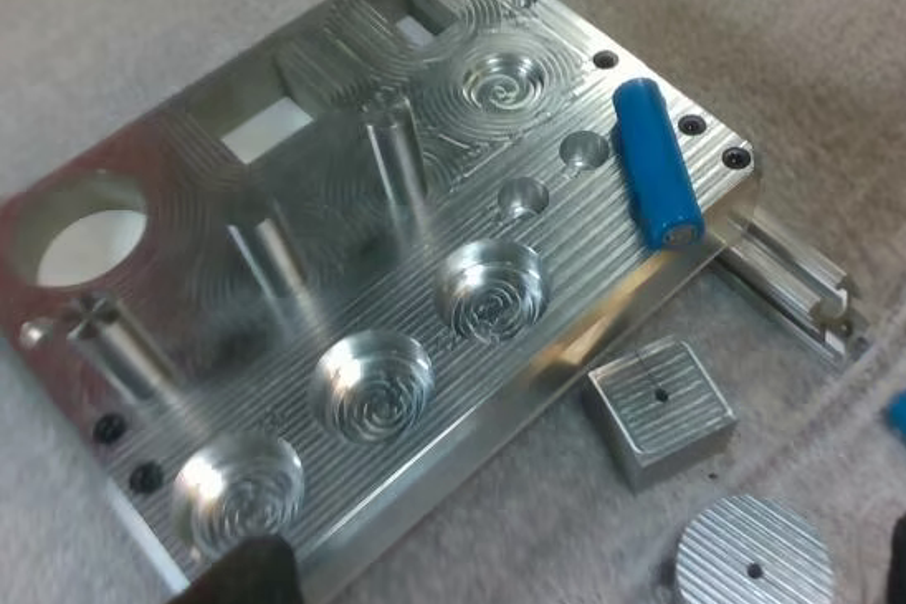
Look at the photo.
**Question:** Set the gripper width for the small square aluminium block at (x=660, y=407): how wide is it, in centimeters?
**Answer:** 4.3

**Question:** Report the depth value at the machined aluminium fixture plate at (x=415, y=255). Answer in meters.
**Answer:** 0.353

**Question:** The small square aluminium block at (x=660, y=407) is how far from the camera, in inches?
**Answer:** 13.8

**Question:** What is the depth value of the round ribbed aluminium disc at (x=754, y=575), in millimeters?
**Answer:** 322

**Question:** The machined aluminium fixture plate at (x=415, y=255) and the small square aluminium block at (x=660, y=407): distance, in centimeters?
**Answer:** 10.1

